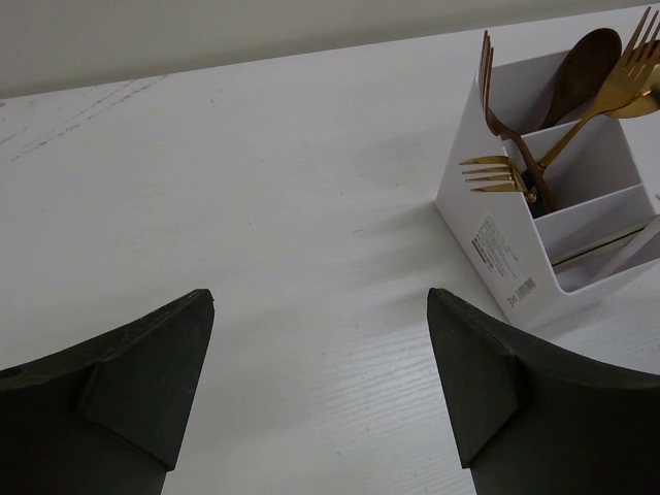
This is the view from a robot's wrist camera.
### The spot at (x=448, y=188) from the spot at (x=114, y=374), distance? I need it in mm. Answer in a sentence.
The spot at (x=114, y=374) lies at a distance from the spot at (x=448, y=188) of about 305 mm.

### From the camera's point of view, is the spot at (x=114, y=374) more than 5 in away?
No

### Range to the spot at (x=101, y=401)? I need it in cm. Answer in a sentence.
The z-distance from the camera to the spot at (x=101, y=401) is 7.9 cm.

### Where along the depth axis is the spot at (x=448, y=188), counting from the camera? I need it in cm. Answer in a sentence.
In this image, the depth of the spot at (x=448, y=188) is roughly 34.0 cm.

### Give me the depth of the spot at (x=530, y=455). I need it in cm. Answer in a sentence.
The range from the camera to the spot at (x=530, y=455) is 7.2 cm.

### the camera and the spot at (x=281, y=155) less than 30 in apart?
Yes

